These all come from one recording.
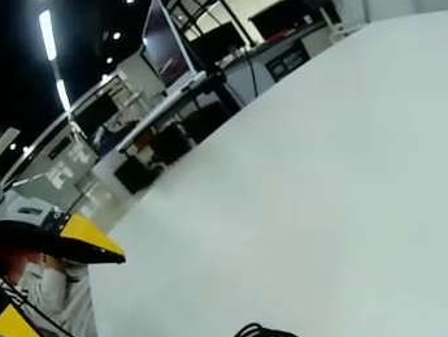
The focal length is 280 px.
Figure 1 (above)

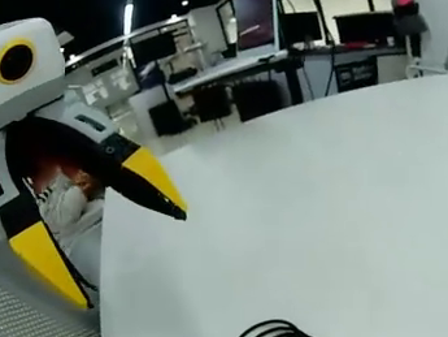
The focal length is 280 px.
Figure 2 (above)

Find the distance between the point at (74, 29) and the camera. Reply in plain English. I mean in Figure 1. About 2.828 m.
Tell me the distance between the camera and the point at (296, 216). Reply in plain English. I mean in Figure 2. Roughly 0.234 m from the viewpoint.
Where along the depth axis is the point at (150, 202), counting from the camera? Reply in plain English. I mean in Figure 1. About 0.457 m from the camera.
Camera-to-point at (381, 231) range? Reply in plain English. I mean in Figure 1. Depth: 0.147 m.
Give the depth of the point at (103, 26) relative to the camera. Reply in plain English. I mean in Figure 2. Roughly 3.800 m.
